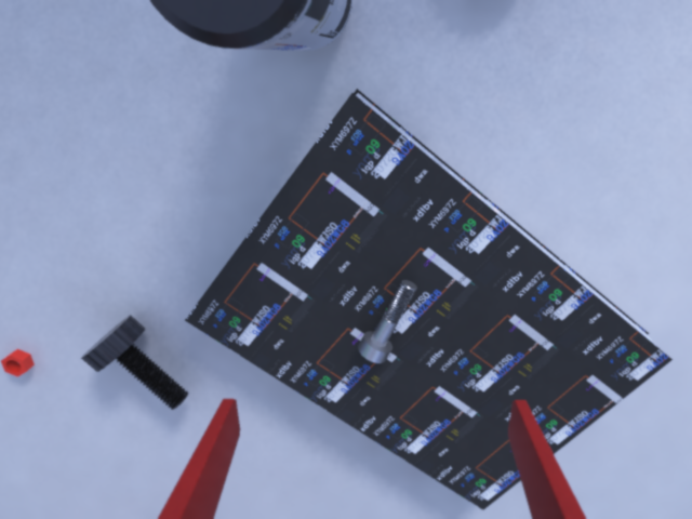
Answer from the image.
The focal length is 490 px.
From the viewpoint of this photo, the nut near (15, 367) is 0.370 m away.
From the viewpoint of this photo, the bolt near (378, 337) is 0.283 m away.
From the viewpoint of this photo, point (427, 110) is 0.275 m away.
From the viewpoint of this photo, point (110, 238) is 0.326 m away.
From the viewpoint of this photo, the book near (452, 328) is 0.292 m away.
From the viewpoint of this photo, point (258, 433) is 0.379 m away.
